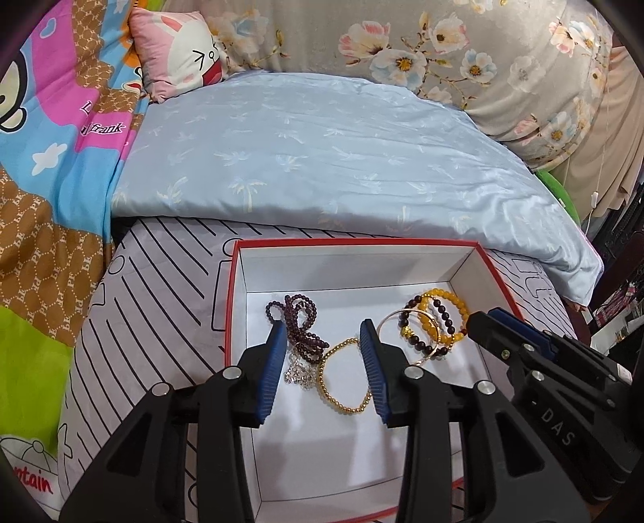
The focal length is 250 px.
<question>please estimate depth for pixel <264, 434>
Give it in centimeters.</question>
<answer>14.0 centimeters</answer>
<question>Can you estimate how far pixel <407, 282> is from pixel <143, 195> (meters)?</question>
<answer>0.311 meters</answer>
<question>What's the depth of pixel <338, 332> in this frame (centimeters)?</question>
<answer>20.3 centimeters</answer>
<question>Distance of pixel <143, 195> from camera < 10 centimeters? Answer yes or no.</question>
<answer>No</answer>
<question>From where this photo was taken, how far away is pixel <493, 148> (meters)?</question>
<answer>0.714 meters</answer>
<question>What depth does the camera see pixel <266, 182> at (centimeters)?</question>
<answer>26.7 centimeters</answer>
